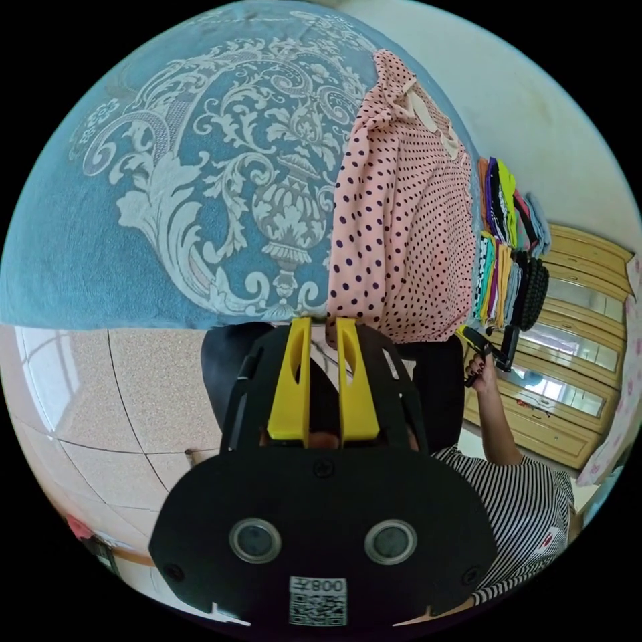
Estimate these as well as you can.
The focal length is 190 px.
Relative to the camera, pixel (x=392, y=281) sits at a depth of 305 mm.
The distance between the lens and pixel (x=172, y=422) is 790 mm.
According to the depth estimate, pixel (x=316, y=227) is 218 mm from the camera.
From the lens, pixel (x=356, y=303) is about 266 mm away.
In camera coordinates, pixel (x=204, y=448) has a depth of 932 mm.
